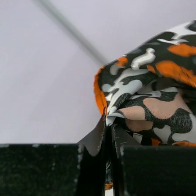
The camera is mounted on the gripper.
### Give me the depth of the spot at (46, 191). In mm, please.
That's 33 millimetres.

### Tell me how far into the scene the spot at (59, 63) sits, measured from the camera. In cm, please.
84.4 centimetres.

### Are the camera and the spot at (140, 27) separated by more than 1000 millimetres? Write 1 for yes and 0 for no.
0

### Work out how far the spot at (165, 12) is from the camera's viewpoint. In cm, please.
49.3 centimetres from the camera.

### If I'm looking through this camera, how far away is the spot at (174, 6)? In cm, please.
Around 46.5 centimetres.

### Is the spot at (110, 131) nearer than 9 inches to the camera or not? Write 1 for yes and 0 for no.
1

